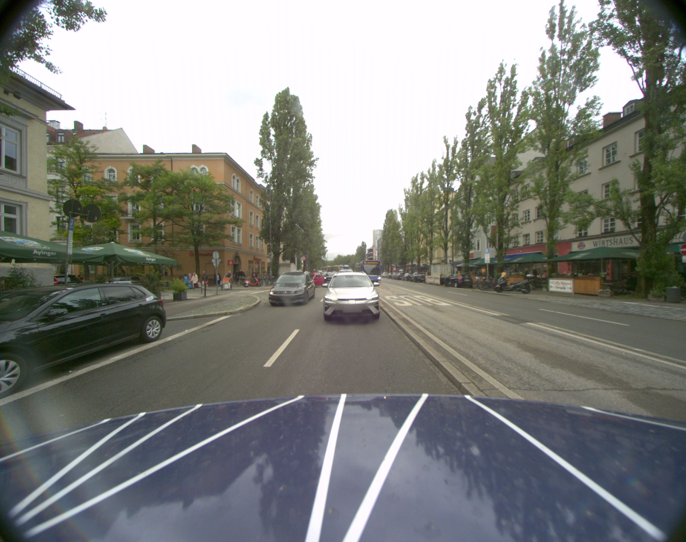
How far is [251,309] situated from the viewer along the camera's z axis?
35.5 feet

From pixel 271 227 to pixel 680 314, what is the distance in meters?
32.1

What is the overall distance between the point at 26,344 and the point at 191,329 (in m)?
4.12

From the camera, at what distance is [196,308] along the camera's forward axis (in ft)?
36.5

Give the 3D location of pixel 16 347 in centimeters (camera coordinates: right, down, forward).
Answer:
(-447, 100, 328)

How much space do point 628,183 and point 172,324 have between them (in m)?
31.8

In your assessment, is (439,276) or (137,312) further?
(439,276)

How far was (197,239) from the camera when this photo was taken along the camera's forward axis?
25.1m

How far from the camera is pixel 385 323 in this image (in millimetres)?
7717

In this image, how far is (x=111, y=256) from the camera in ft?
31.6

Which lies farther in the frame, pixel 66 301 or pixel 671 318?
pixel 671 318

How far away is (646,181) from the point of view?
12915mm

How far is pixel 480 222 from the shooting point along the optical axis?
3046 cm

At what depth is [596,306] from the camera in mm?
11404

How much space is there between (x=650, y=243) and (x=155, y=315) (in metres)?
22.1

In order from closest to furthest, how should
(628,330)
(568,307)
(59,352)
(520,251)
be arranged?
(59,352) → (628,330) → (568,307) → (520,251)

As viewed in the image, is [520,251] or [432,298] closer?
[432,298]

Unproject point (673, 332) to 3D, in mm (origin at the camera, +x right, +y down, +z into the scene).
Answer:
(9005, 1618, 6597)

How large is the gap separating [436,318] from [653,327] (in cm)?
640

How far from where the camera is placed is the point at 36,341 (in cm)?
353

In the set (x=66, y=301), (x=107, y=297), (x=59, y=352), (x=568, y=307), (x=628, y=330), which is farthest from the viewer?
(x=568, y=307)

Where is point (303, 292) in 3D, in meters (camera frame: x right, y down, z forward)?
(-1.97, 0.92, 11.57)

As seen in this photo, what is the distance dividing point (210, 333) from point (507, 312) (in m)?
10.7
